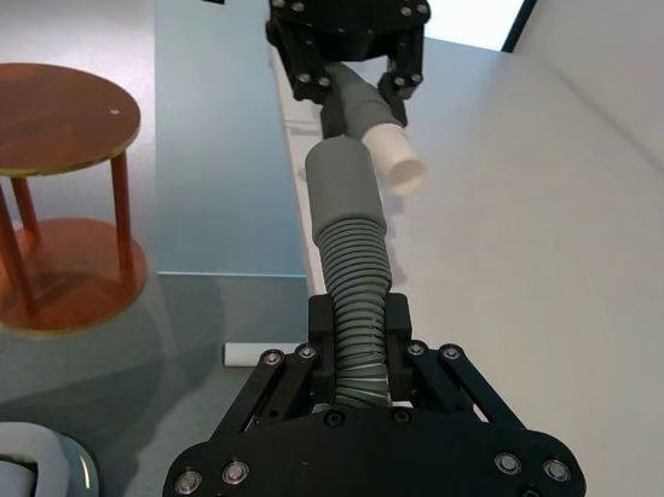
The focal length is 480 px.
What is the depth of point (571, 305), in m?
0.378
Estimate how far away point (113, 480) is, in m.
0.932
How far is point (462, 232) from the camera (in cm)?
41.9
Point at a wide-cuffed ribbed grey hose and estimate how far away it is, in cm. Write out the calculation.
Location: (346, 212)
Edge pixels: (325, 275), (388, 267)
Apparent span = √((388 - 325)² + (275 - 267)²) = 64 px
Physical span ≈ 2.4 cm
Depth = focal length · physical span / apparent span = 480 · 2.4 / 64 = 18.0 cm
